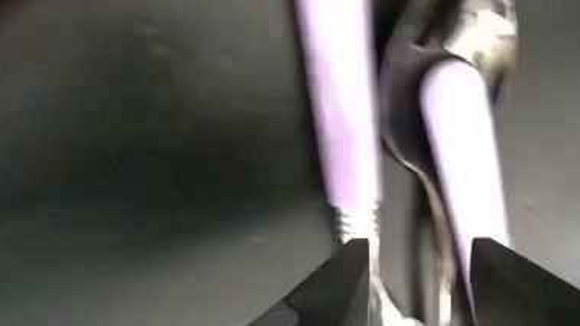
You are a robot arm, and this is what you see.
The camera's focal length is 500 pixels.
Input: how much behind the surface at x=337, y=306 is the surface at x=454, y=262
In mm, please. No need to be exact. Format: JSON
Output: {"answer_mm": 62}
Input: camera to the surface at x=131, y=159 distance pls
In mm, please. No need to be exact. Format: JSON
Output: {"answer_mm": 115}
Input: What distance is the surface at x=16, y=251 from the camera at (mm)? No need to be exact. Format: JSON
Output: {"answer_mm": 112}
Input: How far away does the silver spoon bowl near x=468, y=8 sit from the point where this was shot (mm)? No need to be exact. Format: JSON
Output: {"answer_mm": 110}
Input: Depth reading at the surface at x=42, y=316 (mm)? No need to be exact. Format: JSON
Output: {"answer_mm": 117}
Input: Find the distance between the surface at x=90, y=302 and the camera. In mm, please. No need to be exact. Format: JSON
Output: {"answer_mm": 119}
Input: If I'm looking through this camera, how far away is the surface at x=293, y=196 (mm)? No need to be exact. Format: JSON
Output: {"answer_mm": 127}
